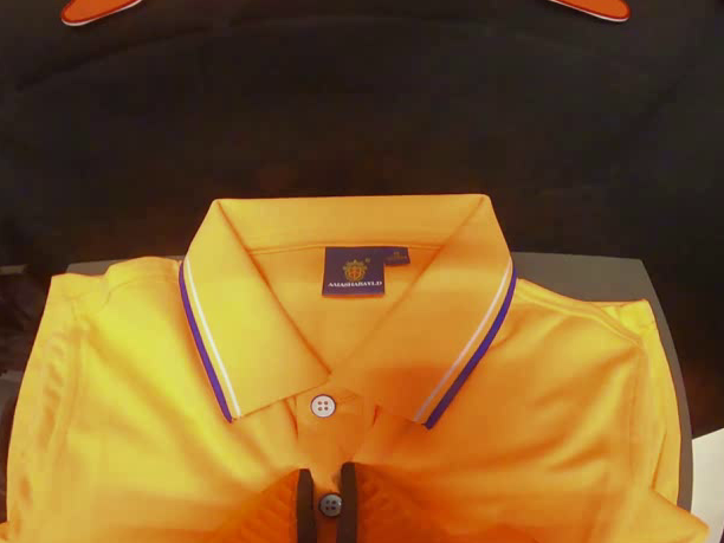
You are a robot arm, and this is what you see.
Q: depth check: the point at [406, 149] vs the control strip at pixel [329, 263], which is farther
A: control strip not visible
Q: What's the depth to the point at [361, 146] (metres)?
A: 0.541
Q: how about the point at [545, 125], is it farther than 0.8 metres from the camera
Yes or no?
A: no
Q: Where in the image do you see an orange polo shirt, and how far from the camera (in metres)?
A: [128, 453], 0.151 metres
